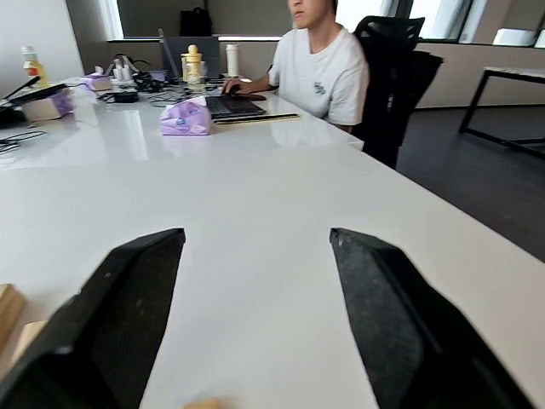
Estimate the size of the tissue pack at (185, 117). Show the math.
Actual span ≈ 11.8 cm
Edge pixels: (161, 117), (210, 117)
Apparent span = 210 - 161 = 49 px
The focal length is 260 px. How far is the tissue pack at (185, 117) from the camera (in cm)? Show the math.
Distance = focal length · actual span / apparent span = 260 · 11.8 / 49 = 62.6 cm
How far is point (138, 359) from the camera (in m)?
0.067
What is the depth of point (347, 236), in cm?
8.7
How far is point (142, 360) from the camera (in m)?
0.070
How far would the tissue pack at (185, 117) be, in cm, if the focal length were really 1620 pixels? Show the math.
Distance = focal length · actual span / apparent span = 1620 · 11.8 / 49 = 390.1 cm
